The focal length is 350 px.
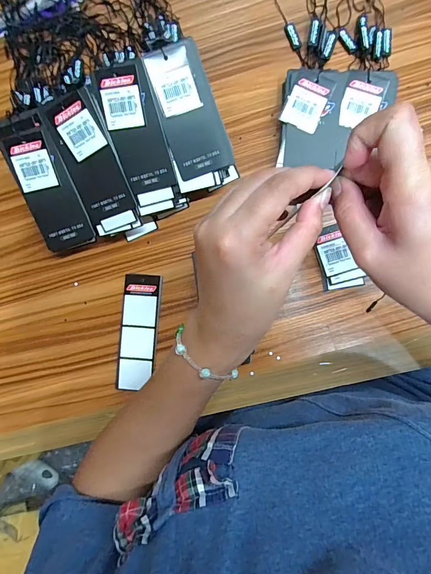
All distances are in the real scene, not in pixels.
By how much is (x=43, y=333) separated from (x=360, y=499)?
33.8 centimetres

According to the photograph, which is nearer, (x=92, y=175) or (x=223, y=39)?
(x=92, y=175)

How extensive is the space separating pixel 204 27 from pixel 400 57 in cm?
20.6

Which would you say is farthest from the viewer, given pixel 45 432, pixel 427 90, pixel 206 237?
pixel 45 432

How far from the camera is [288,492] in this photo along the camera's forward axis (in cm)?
19.9

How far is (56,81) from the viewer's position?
392 mm

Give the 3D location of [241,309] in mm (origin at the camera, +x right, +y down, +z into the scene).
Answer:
(16, 13, 209)

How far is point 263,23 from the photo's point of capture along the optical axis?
1.226 feet

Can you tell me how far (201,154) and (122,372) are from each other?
0.232 metres

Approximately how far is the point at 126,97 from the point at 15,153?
115 mm

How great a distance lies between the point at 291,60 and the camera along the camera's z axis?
0.367 m

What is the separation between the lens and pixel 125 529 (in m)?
0.206

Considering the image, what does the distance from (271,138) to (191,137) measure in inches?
3.57

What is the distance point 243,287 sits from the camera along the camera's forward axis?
199mm

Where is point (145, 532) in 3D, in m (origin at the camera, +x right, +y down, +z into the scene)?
(-0.042, 0.146, 0.206)

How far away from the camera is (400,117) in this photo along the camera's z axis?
0.525 ft

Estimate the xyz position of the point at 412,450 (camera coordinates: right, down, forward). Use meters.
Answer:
(0.118, 0.098, 0.205)

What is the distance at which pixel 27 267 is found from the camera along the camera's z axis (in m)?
0.395

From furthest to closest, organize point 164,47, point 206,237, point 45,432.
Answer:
point 45,432 > point 164,47 > point 206,237

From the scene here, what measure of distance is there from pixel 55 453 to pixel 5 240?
0.311 meters

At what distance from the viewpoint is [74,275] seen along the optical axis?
385 mm

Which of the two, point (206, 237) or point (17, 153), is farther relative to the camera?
point (17, 153)

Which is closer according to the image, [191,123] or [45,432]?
[191,123]
